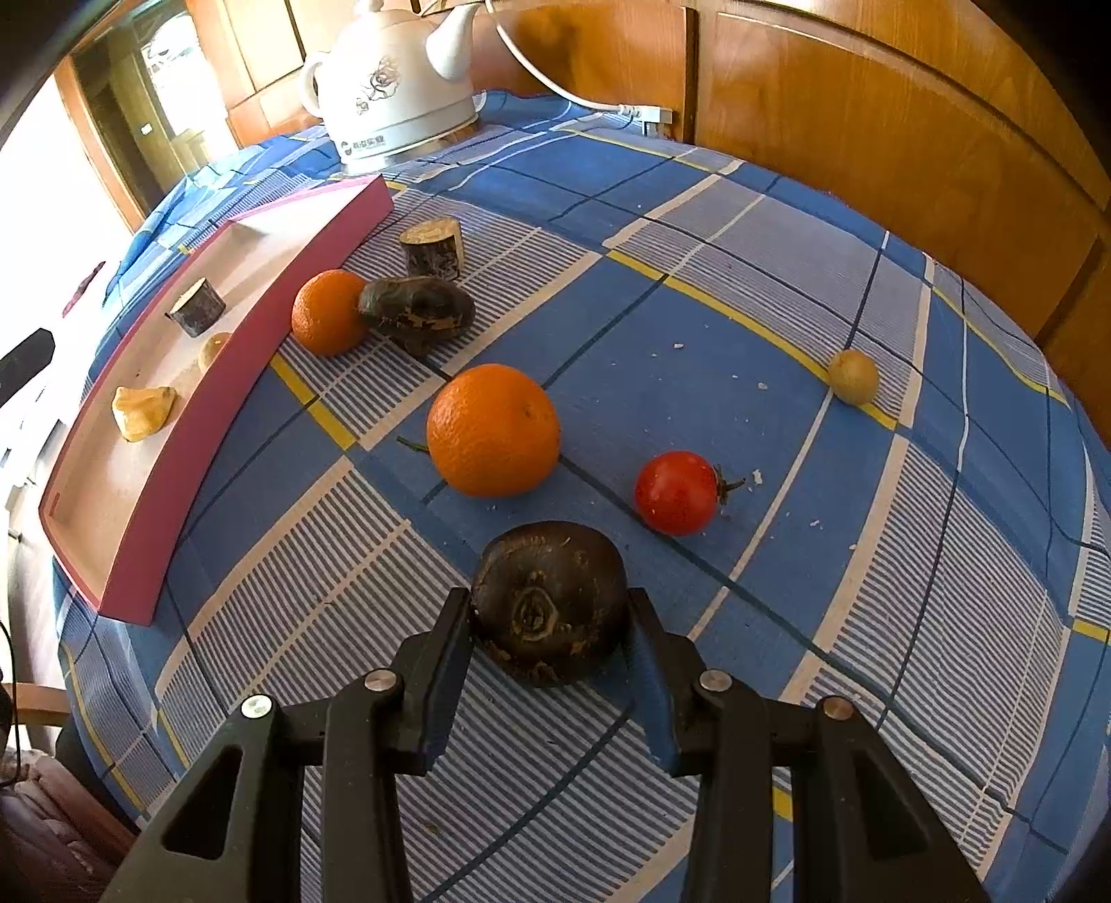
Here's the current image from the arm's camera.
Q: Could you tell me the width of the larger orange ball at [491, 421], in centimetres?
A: Just about 4.0cm.
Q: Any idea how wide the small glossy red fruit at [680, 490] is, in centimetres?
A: roughly 2.5cm
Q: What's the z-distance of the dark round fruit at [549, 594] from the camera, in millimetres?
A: The camera is 104mm from the dark round fruit at [549, 594].
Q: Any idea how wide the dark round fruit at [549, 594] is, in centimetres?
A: 4.1cm or so.
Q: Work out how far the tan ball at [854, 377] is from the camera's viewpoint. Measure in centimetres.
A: About 13.8cm from the camera.
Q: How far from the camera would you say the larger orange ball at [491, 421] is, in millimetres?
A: Depth: 116mm.
